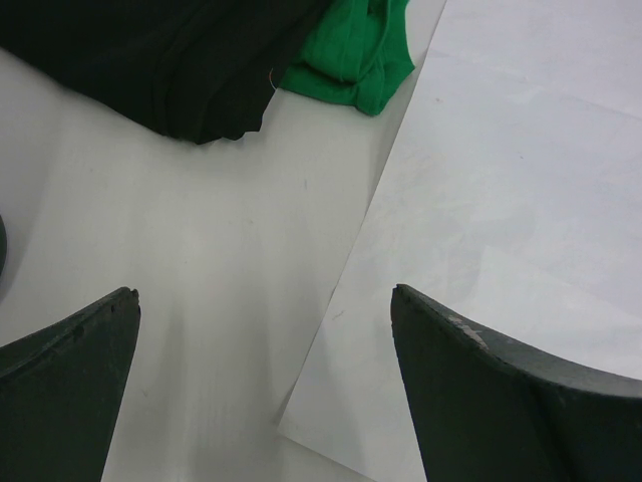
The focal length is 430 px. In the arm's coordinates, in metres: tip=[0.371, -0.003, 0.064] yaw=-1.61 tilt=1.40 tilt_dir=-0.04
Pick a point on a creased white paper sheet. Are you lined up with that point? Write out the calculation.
Creased white paper sheet: pixel (527, 221)
Going straight down, the gripper lands at: (263, 340)
Gap right in the picture: about 0.139 m
Gap up in the picture: about 0.061 m
Picture right, in the arm's axes = (cos(yaw), sin(yaw)) = (cos(-1.61), sin(-1.61)) = (-0.039, -0.999)
Picture up, in the arm's axes = (-sin(yaw), cos(yaw)) = (0.999, -0.039)
Move = gap right * picture right + gap up * picture up = 0.139 * (-0.039, -0.999) + 0.061 * (0.999, -0.039) = (0.056, -0.141) m
Target = tip + move = (0.371, -0.003) + (0.056, -0.141) = (0.427, -0.144) m
Length of the move = sqrt(0.056^2 + (-0.141)^2) = 0.152 m
Lined up (within 0.02 m)? 0.152 >= 0.02, so no
